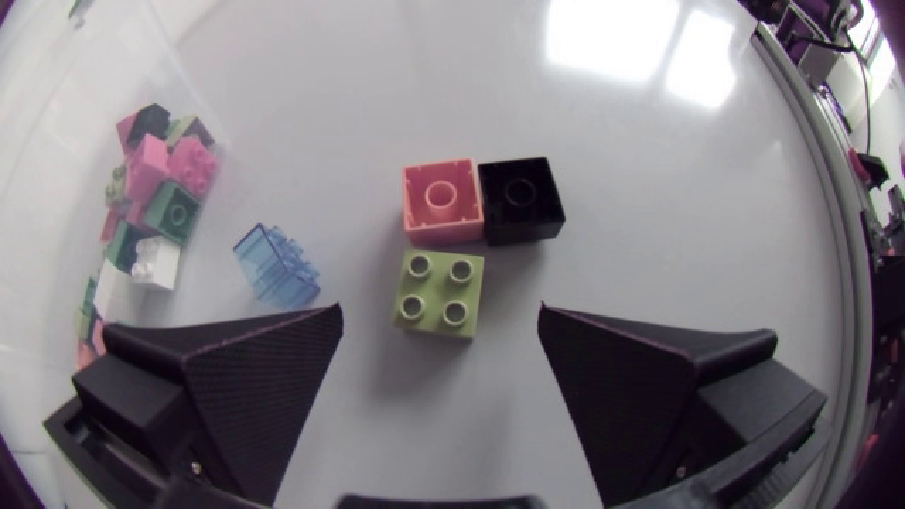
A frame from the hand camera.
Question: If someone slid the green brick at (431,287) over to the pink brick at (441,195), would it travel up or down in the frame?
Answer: up

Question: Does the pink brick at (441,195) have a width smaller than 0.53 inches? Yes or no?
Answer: no

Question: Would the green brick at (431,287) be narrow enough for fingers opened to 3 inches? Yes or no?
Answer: yes

